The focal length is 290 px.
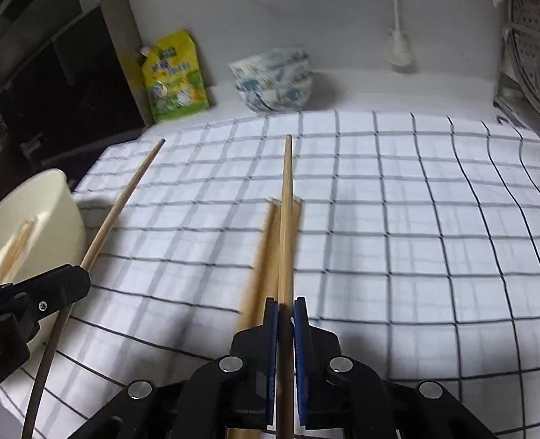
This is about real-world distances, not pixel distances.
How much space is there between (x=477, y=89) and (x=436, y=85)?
82 mm

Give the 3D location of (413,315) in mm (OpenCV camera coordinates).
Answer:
(94, 62, 164)

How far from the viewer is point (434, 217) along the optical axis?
0.718ft

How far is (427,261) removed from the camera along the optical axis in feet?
0.624

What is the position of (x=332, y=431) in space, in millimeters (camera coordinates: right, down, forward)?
(34, 115, 124)

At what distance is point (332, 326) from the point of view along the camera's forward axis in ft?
0.565

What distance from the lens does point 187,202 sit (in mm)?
304

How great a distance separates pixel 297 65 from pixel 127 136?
1.271ft

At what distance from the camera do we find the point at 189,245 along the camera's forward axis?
0.255 m

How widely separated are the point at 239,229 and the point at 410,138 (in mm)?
220

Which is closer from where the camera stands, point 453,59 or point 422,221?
point 422,221

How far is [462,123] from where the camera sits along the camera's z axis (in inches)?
10.65

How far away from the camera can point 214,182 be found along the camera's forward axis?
0.319 meters

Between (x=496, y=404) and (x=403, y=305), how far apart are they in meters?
0.096

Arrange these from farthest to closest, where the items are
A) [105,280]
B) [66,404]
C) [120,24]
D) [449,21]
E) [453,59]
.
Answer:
1. [120,24]
2. [453,59]
3. [449,21]
4. [105,280]
5. [66,404]

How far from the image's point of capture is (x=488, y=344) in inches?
5.20

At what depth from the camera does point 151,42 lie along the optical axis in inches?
18.34

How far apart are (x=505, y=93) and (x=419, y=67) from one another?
0.170m

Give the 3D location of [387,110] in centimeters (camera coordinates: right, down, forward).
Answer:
(17.5, -16.9, 39.0)

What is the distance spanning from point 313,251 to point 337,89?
0.354m

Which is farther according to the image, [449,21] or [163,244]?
[449,21]

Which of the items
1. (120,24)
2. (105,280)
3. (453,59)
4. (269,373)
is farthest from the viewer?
(120,24)

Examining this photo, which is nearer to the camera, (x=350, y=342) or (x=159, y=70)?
(x=350, y=342)
